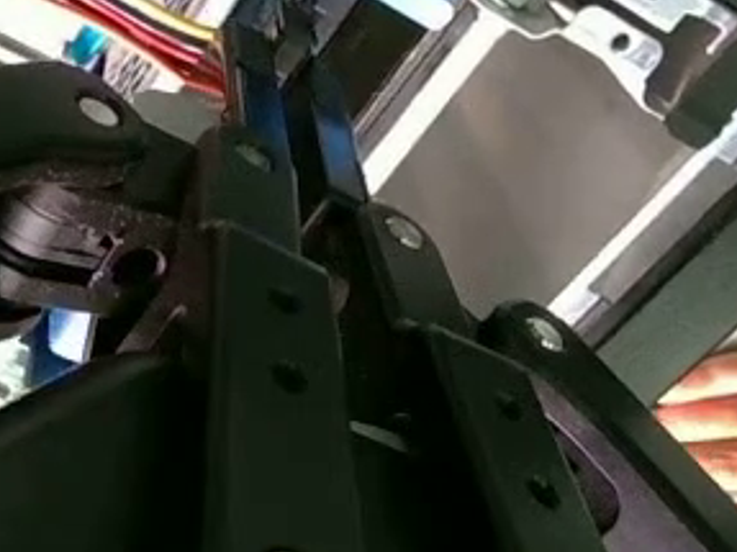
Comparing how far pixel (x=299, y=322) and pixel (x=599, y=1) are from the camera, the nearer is pixel (x=299, y=322).
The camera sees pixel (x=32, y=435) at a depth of 7.5 centimeters.
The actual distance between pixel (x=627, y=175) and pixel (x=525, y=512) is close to 13.4 centimeters.
